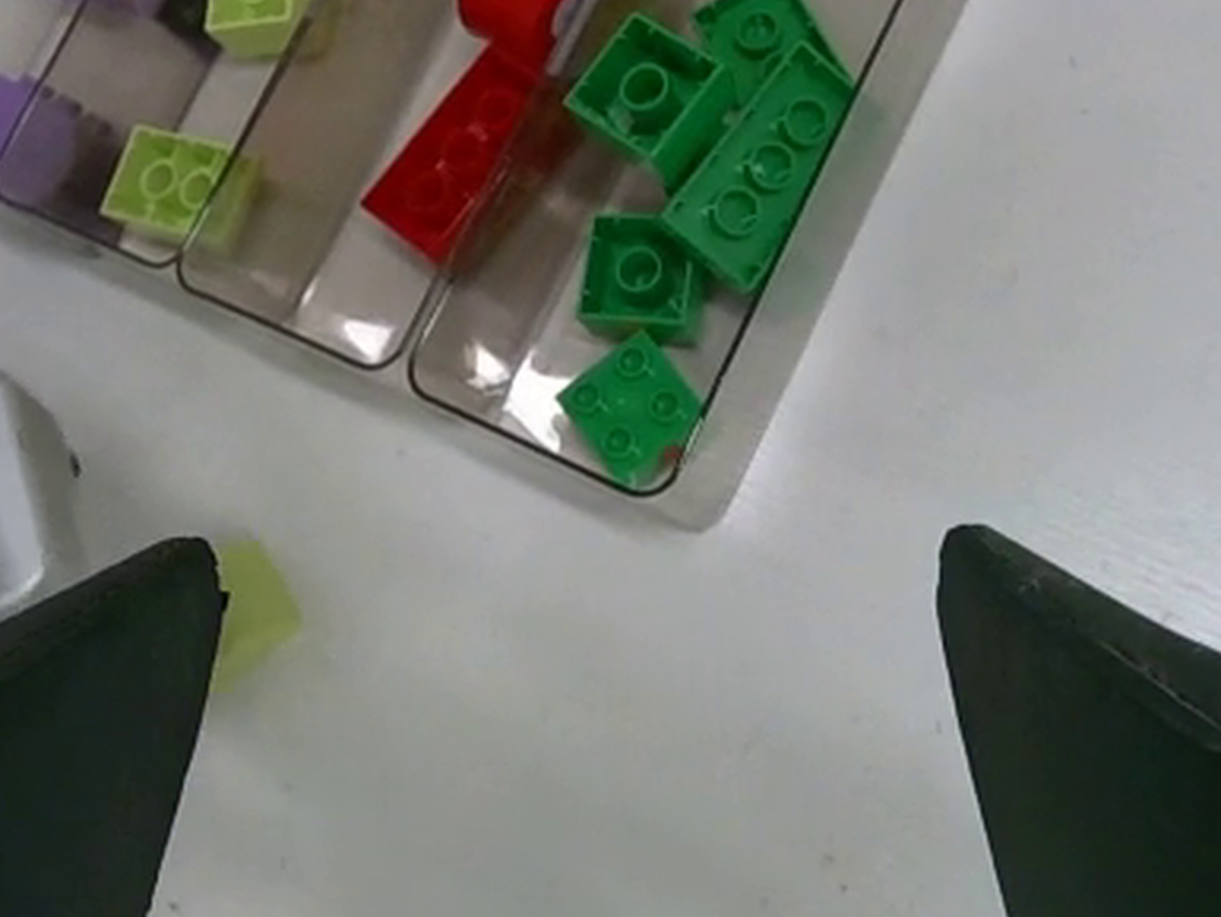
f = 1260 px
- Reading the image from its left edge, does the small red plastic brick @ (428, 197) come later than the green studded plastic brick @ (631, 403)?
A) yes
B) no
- B
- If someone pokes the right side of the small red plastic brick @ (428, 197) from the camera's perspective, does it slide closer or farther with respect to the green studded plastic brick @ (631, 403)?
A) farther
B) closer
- A
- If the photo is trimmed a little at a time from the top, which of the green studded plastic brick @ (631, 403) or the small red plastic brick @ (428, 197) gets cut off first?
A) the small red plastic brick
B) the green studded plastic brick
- A
